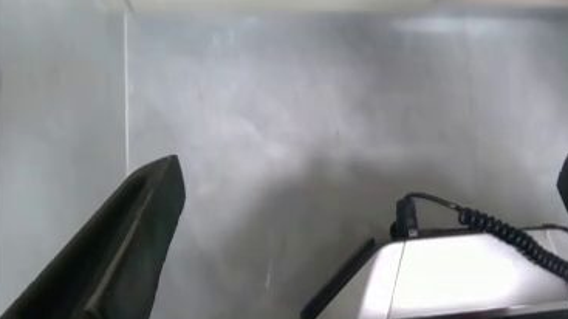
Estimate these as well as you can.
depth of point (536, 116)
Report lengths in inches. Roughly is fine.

About 34 in from the camera.

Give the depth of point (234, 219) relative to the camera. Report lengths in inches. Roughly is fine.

Depth: 31 in.

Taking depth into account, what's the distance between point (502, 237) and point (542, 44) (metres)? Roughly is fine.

Roughly 0.49 m in a straight line.

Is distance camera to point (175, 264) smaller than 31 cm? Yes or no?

No

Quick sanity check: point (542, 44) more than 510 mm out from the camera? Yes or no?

Yes

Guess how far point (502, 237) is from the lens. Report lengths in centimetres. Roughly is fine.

The camera is 55 cm from point (502, 237).

